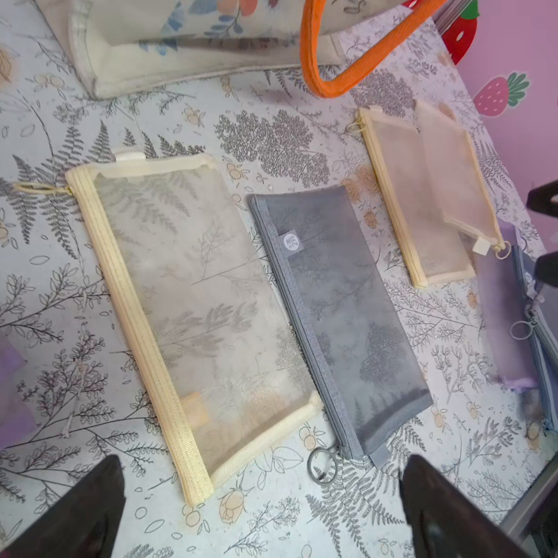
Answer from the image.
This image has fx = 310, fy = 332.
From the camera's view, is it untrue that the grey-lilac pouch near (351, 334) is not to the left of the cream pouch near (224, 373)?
no
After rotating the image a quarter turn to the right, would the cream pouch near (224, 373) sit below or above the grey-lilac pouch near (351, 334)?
above
